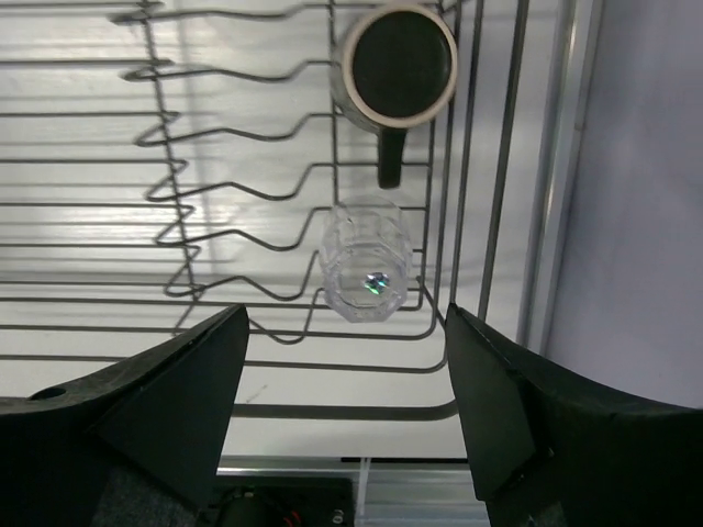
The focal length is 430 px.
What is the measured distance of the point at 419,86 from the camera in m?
0.185

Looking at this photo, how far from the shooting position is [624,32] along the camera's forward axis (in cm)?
26.0

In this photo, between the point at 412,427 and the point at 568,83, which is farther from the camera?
the point at 412,427

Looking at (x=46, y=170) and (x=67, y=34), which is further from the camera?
(x=46, y=170)

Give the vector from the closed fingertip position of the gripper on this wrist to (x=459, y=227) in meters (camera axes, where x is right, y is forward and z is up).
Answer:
(0.071, 0.134, 0.041)

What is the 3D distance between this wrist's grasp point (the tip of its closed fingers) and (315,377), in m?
0.242

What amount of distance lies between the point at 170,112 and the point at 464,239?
0.731ft

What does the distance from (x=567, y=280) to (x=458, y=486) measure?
9.04 inches

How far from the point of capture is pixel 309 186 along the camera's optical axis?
30.3 centimetres

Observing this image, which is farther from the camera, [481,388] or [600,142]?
[600,142]

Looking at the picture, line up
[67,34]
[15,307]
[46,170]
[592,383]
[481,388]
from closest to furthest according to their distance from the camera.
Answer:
[592,383] → [481,388] → [67,34] → [46,170] → [15,307]

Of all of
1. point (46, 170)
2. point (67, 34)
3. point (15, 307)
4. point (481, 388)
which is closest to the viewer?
point (481, 388)

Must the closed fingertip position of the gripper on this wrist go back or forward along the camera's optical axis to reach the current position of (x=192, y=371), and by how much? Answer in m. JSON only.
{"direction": "back", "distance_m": 0.047}

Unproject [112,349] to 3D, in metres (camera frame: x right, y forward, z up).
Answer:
(-0.216, 0.373, -0.077)

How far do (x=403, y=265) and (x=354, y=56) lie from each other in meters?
0.109

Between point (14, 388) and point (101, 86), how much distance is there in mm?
300

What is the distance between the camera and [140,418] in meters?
0.079

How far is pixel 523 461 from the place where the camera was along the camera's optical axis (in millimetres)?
77

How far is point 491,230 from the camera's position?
31.5 cm

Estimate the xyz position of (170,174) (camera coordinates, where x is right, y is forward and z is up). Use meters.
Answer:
(-0.134, 0.304, 0.062)

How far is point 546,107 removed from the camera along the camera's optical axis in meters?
0.283

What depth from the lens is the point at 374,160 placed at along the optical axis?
29.6 centimetres

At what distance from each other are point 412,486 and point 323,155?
32.8 centimetres

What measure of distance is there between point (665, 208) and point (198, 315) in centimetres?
33.1

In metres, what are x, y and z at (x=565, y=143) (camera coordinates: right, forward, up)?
(0.140, 0.292, 0.081)

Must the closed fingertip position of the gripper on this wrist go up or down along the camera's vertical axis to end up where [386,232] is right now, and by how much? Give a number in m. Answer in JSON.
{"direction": "up", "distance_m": 0.035}

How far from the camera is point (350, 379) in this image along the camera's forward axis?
374 mm
